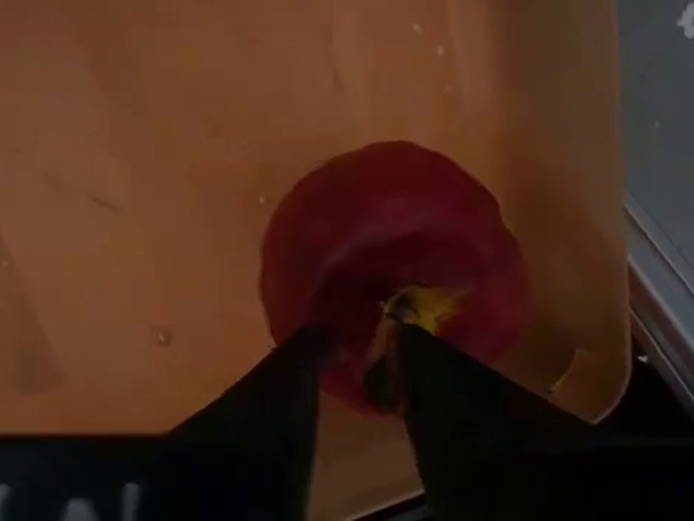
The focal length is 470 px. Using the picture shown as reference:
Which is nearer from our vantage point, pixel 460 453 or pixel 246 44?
pixel 460 453

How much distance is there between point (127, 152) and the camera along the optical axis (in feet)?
0.518

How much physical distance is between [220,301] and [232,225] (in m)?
0.030

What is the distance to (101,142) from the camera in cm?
15.5

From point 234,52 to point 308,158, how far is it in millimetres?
45

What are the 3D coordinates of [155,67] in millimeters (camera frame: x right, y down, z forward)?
(-65, -65, 154)

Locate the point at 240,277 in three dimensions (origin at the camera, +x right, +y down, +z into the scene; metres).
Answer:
(-0.041, 0.006, 0.180)

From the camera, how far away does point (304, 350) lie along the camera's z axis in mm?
87

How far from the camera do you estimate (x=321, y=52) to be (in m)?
0.169

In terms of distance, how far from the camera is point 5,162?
14.6 cm

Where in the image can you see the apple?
(392, 268)

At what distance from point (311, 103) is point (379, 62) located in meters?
0.030

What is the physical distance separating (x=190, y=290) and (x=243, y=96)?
0.242 ft

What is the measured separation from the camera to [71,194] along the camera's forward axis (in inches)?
6.10

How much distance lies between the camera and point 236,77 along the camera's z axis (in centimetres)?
16.3

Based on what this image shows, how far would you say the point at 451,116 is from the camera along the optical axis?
189 millimetres

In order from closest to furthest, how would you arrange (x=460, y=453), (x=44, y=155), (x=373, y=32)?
1. (x=460, y=453)
2. (x=44, y=155)
3. (x=373, y=32)

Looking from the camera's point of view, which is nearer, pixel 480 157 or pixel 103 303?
pixel 103 303
